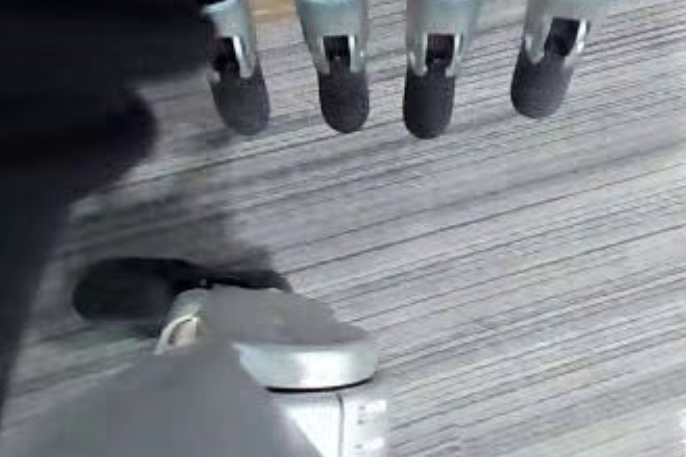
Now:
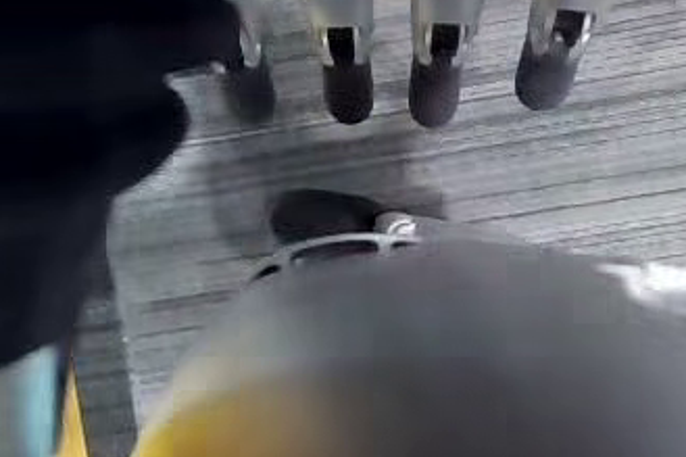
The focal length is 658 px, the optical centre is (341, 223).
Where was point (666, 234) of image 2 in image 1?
[483, 260]
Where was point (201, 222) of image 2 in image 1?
out of view
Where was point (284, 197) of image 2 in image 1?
[94, 269]
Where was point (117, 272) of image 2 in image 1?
out of view
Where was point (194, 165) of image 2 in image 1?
out of view
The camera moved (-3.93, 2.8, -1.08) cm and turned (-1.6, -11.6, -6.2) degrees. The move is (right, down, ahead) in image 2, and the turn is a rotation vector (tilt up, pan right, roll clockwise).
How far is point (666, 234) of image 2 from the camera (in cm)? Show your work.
Same point in image 1: (483, 260)
Lens distortion: small
Without the rotation = (483, 260) rotated by (1.6, 11.6, 6.2) degrees = (626, 267)
Shift in x = 626 - 666 = -40 px
Pixels from centre = 626 - 341 = 285 px
Depth = (focal length · move right - pixels from centre · move ahead) / shift = (658 · (-3.93) - 285 · (-1.08)) / (-40) = (-2585.94 - (-307.8)) / (-40) = -2278.14 / (-40) = 57.0 cm
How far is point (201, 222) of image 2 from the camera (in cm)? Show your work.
Same point in image 1: out of view, so can't triangulate
Depth by eye ≈ 55.0 cm
